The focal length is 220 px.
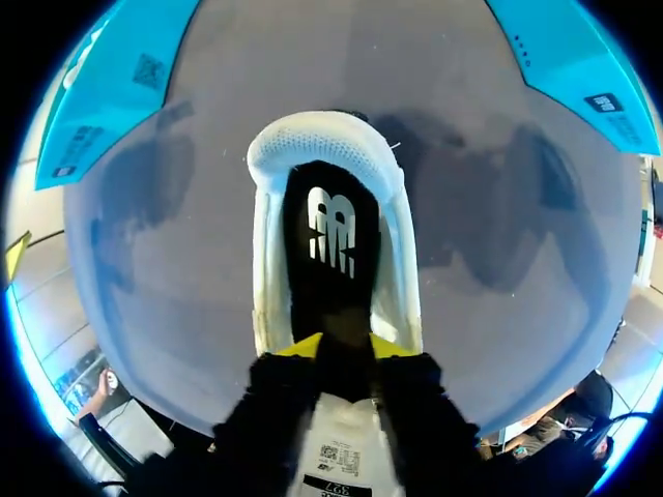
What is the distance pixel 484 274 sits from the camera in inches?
7.16

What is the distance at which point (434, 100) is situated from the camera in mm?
140

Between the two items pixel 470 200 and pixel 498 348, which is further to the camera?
pixel 498 348

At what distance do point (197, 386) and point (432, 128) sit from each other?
18.24 inches

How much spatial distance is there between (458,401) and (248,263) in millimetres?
333

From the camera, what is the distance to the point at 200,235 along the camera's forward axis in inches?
7.00

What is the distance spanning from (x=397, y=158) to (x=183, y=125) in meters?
0.213

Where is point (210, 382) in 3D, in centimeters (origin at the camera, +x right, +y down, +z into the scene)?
(-20.4, 19.3, 24.0)

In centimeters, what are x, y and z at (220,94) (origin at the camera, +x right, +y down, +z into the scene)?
(-11.9, -15.2, 13.9)

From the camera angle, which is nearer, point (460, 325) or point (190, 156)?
point (190, 156)

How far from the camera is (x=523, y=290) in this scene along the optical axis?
0.186m

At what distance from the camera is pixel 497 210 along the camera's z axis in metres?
0.164

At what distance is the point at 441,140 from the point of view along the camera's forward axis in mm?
150

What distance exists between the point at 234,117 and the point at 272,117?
0.039 metres

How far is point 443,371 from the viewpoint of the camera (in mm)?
217

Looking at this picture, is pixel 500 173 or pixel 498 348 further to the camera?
pixel 498 348

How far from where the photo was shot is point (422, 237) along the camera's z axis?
0.174m

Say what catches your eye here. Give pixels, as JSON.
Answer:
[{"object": "insole", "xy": [332, 238]}]
